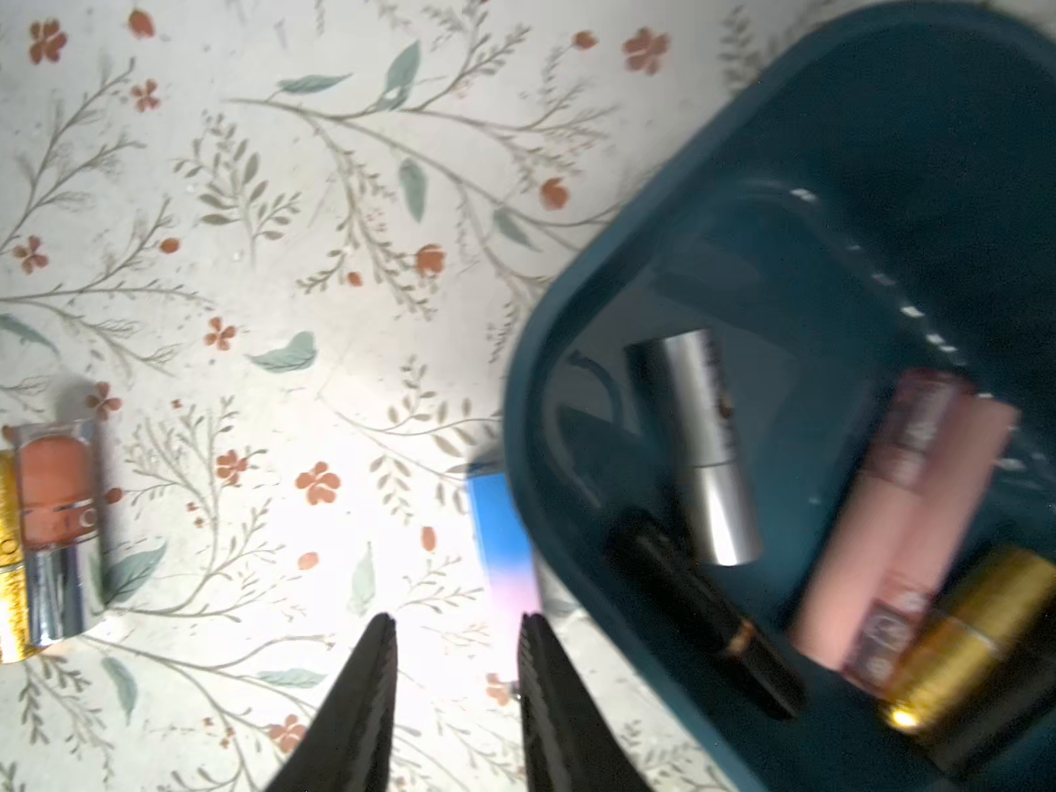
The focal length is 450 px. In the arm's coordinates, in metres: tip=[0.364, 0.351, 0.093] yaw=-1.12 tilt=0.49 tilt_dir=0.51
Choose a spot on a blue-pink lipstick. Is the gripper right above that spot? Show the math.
Blue-pink lipstick: at (502, 541)
Spot straight below the gripper: (473, 548)
Error right in the picture ≈ 0.010 m
Error up in the picture ≈ 0.003 m
Picture right, in the arm's axes = (cos(yaw), sin(yaw)) = (cos(-1.12), sin(-1.12)) = (0.436, -0.900)
Picture up, in the arm's axes = (-sin(yaw), cos(yaw)) = (0.900, 0.436)
Move = error right × picture right + error up × picture up = 0.010 × (0.436, -0.900) + 0.003 × (0.900, 0.436) = (0.007, -0.008) m
New position = tip + move = (0.364, 0.351) + (0.007, -0.008) = (0.371, 0.343) m
Distance to move = √(0.007² + (-0.008)²) = 0.011 m
Lined up (within 0.02 m)? 0.011 < 0.02, so yes
